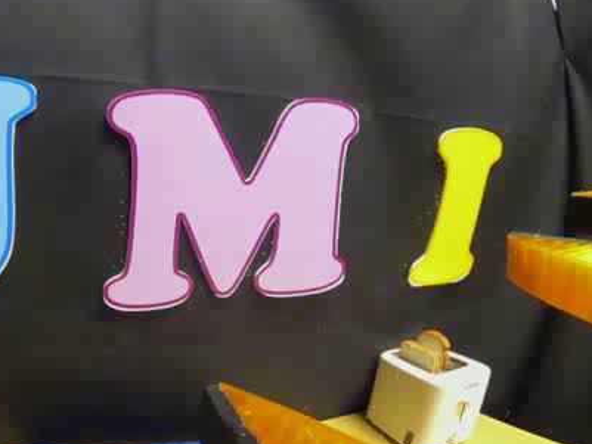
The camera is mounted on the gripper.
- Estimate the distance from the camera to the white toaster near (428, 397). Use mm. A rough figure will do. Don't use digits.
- seven hundred twenty-four millimetres
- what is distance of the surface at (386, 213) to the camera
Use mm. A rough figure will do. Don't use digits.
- seven hundred sixty millimetres
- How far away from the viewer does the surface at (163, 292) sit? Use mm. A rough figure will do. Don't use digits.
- five hundred ninety-seven millimetres
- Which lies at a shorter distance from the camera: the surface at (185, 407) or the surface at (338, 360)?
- the surface at (185, 407)
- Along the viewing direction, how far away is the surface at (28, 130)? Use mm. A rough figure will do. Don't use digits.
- four hundred eighty-one millimetres
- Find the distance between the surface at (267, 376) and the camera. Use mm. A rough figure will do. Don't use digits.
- seven hundred forty millimetres
